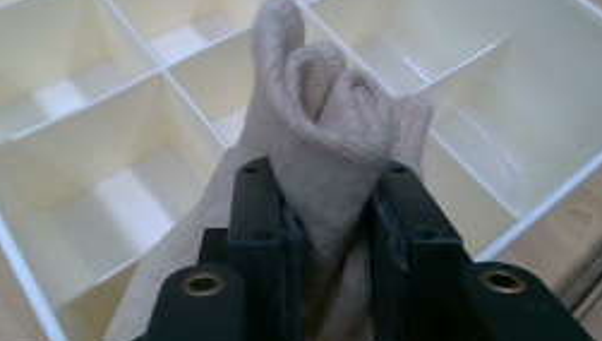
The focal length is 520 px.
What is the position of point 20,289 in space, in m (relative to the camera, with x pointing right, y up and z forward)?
(-0.102, -0.043, 0.184)

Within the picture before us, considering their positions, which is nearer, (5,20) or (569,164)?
(5,20)

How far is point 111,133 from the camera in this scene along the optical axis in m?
0.19

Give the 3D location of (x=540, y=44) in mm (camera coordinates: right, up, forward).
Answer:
(93, 49, 206)

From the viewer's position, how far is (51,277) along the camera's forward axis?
0.473 ft

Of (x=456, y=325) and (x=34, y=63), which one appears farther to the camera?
(x=34, y=63)

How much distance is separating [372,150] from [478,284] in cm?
2.6

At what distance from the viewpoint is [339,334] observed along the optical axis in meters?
0.09

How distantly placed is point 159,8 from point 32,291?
0.16 metres

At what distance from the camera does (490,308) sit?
63 millimetres

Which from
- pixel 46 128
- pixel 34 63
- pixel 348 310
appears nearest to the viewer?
pixel 348 310

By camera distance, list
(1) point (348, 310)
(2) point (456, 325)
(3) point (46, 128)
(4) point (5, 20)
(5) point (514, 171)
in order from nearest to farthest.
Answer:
(2) point (456, 325), (1) point (348, 310), (3) point (46, 128), (4) point (5, 20), (5) point (514, 171)

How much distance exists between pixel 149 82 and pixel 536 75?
152 mm

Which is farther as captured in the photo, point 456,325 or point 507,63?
point 507,63

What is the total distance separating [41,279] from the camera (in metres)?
0.12

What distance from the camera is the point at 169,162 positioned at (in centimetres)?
21.6

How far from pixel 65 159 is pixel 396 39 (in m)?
0.17

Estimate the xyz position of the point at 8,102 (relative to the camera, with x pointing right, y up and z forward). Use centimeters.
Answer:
(-12.7, 3.0, 21.9)

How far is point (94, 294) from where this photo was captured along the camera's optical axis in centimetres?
14.3

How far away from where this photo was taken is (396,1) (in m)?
0.25

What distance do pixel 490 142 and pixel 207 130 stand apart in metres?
0.14

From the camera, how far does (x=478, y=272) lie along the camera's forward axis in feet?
0.23

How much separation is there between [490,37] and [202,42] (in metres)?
0.13
